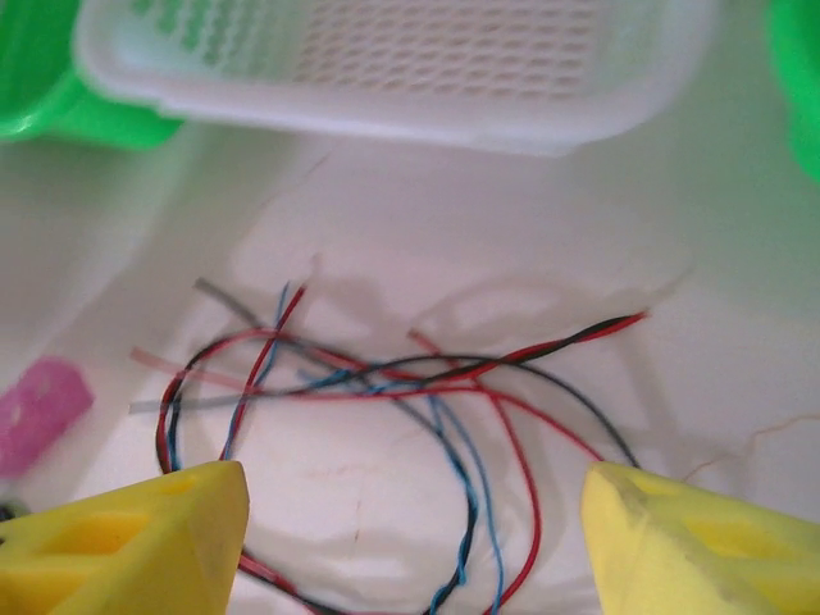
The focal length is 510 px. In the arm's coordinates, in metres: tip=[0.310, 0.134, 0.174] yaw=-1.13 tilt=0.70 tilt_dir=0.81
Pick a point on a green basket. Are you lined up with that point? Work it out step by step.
Green basket: at (32, 109)
Where the gripper would land if it went straight down: (508, 434)
Error right in the picture ≈ -0.216 m
Error up in the picture ≈ 0.155 m
Picture right, in the arm's axes = (cos(yaw), sin(yaw)) = (cos(-1.13), sin(-1.13)) = (0.427, -0.904)
Picture up, in the arm's axes = (-sin(yaw), cos(yaw)) = (0.904, 0.427)
Move = error right × picture right + error up × picture up = -0.216 × (0.427, -0.904) + 0.155 × (0.904, 0.427) = (0.048, 0.261) m
Goal = tip + move = (0.310, 0.134) + (0.048, 0.261) = (0.358, 0.395) m
Distance to move = √(0.048² + 0.261²) = 0.265 m
Lined up (within 0.02 m)? 0.265 ≥ 0.02, so no
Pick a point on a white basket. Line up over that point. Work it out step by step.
White basket: at (508, 76)
Where the gripper would land if it went straight down: (508, 434)
Error right in the picture ≈ 0.006 m
Error up in the picture ≈ 0.188 m
Picture right, in the arm's axes = (cos(yaw), sin(yaw)) = (cos(-1.13), sin(-1.13)) = (0.427, -0.904)
Picture up, in the arm's axes = (-sin(yaw), cos(yaw)) = (0.904, 0.427)
Move = error right × picture right + error up × picture up = 0.006 × (0.427, -0.904) + 0.188 × (0.904, 0.427) = (0.173, 0.075) m
Goal = tip + move = (0.310, 0.134) + (0.173, 0.075) = (0.483, 0.209) m
Distance to move = √(0.173² + 0.075²) = 0.189 m
Lined up already (within 0.02 m)? 0.189 ≥ 0.02, so no
